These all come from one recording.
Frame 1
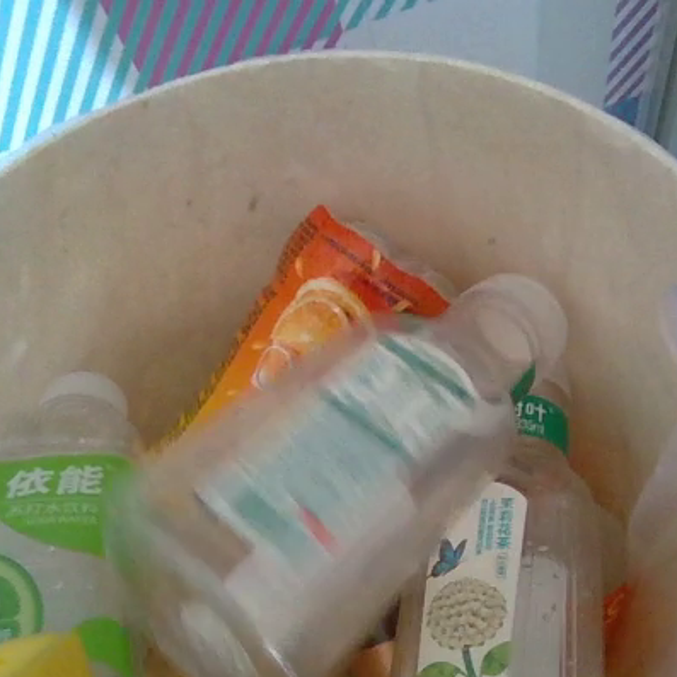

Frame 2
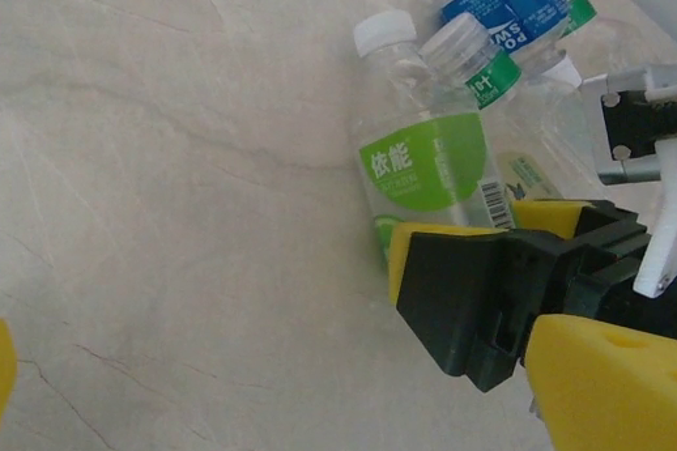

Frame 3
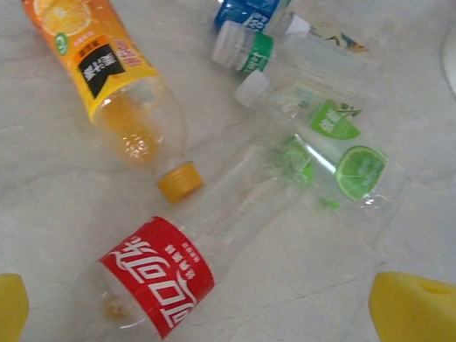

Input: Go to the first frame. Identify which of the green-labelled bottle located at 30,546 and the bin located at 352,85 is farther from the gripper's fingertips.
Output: the bin
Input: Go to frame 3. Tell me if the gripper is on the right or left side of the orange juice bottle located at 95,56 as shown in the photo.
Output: right
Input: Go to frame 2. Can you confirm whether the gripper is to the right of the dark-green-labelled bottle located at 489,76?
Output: no
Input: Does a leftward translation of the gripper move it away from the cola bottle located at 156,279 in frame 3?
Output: no
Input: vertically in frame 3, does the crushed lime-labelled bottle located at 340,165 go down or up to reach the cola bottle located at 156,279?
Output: down
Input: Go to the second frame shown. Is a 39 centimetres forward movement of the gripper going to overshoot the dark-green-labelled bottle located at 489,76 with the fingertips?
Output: yes
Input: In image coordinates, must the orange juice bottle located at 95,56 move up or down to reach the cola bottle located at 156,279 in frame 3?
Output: down
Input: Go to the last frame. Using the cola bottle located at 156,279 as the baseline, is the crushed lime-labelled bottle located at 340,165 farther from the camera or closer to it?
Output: farther
